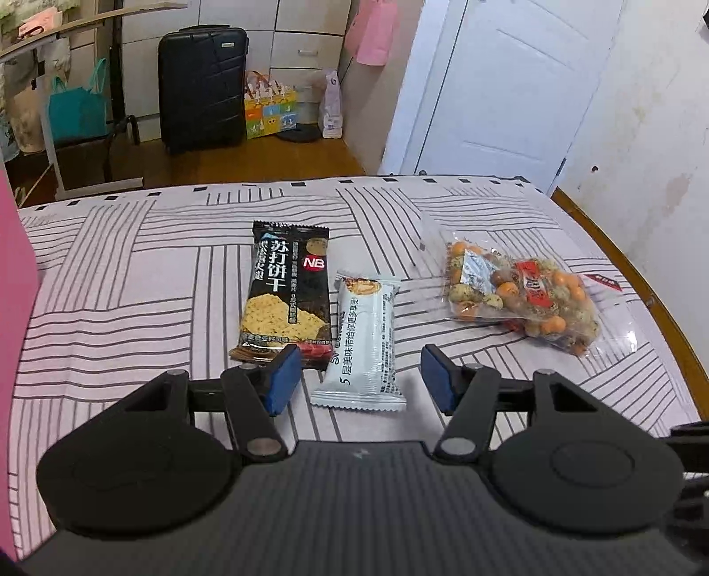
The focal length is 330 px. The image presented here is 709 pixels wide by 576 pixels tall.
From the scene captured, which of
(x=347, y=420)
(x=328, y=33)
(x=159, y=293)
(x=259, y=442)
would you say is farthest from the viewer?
(x=328, y=33)

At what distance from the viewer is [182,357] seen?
174 mm

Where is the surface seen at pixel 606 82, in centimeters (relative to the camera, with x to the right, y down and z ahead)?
(117.6, -90.8, 103.7)

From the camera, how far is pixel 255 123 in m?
1.36

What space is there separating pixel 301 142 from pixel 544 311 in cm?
145.0

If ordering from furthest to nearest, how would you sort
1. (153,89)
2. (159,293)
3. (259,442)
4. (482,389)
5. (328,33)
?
1. (328,33)
2. (153,89)
3. (159,293)
4. (482,389)
5. (259,442)

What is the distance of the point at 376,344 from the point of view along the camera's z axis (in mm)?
175

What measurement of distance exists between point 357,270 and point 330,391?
11.2cm

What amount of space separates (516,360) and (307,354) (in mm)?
148

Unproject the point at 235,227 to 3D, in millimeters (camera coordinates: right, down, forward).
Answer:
(-106, -40, 271)

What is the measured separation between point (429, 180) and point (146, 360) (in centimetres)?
37.7

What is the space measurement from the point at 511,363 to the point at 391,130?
106.7cm

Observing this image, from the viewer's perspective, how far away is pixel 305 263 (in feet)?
0.77

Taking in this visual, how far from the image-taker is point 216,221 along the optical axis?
0.27 meters

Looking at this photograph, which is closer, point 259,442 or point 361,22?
point 259,442

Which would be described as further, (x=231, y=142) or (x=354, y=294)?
(x=231, y=142)

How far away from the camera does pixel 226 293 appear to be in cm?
21.5

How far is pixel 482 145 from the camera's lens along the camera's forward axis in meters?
1.23

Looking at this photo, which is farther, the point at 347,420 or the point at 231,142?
the point at 231,142

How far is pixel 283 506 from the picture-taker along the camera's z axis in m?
0.04

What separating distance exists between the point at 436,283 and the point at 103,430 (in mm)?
239

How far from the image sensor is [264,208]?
306 mm

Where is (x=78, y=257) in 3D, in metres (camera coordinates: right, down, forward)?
(-0.243, -0.014, 0.210)
